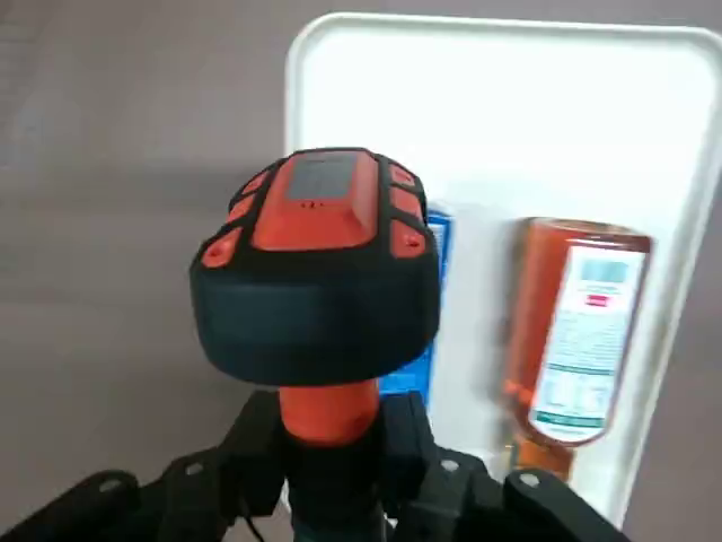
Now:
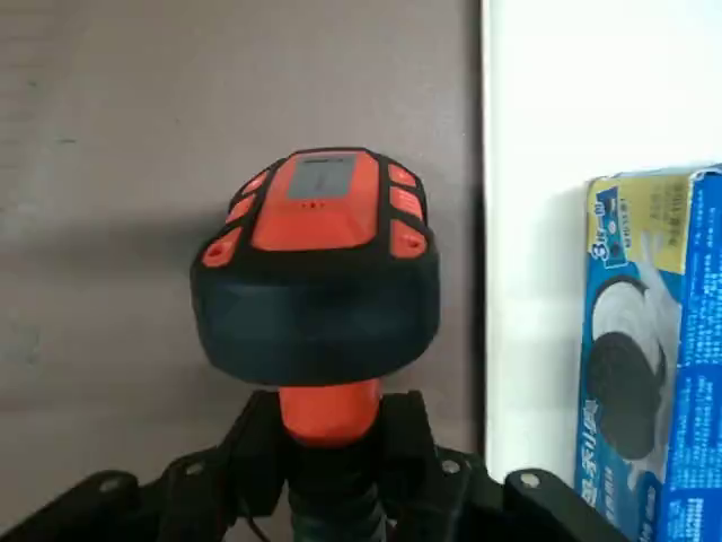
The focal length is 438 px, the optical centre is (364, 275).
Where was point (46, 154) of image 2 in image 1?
[17, 133]
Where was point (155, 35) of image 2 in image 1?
[89, 65]
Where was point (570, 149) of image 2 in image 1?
hidden
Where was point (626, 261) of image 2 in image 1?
hidden
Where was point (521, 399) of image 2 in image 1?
hidden
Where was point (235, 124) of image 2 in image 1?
[138, 131]
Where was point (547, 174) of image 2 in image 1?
hidden
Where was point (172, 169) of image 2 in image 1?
[97, 155]
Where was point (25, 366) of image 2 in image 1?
out of view
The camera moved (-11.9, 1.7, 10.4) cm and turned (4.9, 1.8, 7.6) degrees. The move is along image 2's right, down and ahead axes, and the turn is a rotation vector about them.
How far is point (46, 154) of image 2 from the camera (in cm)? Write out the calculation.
In image 1: (17, 133)
Lens distortion: small
Corrected for the turn = (17, 133) rotated by (-4.9, -1.8, -7.6) degrees = (-12, 218)
Disparity in y = 218 − 154 = 64 px
Pixels from centre = 218 − 275 = -57 px
Depth = (focal length × move down − pixels from centre × move ahead) / disparity = (438 × 1.7 − (-57) × 10.4) / 64 = (744.6 − (-592.8)) / 64 = 1337.4 / 64 = 20.9 cm
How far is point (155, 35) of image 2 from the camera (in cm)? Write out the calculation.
In image 1: (89, 65)
Lens distortion: small
Corrected for the turn = (89, 65) rotated by (-4.9, -1.8, -7.6) degrees = (56, 143)
Disparity in y = 143 − 35 = 108 px
Pixels from centre = 143 − 275 = -132 px
Depth = (focal length × move down − pixels from centre × move ahead) / disparity = (438 × 1.7 − (-132) × 10.4) / 108 = (744.6 − (-1372.8)) / 108 = 2117.4 / 108 = 19.6 cm
